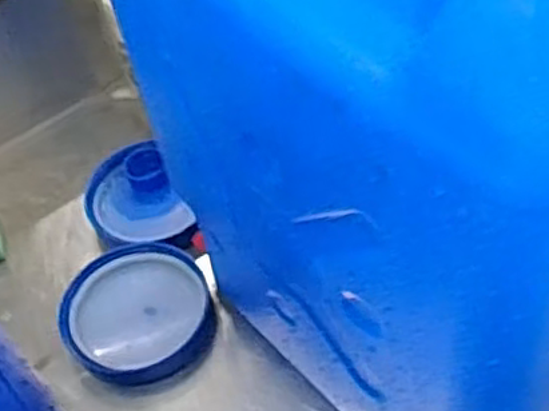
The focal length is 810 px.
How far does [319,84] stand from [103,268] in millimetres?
398

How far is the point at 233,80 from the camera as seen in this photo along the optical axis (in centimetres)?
39.6

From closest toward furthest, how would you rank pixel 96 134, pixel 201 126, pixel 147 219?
pixel 201 126, pixel 147 219, pixel 96 134

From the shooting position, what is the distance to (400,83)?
0.305m

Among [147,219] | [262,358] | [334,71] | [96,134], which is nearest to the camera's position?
[334,71]

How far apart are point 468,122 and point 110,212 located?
515mm

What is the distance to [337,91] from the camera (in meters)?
0.329

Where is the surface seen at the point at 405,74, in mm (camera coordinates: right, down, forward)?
(49, -49, 304)

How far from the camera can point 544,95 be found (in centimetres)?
26.9

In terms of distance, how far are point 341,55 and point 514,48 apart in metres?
0.083

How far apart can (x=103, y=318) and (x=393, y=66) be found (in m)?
0.429

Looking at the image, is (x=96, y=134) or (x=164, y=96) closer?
(x=164, y=96)

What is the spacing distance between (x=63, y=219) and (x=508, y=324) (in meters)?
0.505

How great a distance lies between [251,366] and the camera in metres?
0.638

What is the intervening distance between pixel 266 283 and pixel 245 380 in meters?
0.139

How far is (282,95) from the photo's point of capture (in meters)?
0.358

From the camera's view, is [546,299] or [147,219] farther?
[147,219]

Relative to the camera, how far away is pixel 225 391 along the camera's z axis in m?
0.630

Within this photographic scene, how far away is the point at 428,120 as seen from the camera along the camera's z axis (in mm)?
290

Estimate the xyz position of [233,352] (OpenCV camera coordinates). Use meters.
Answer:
(-0.033, 0.118, 0.649)

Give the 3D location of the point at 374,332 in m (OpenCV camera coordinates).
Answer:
(0.054, 0.068, 0.431)

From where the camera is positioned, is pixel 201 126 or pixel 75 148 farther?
pixel 75 148

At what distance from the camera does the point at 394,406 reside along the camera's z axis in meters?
0.479
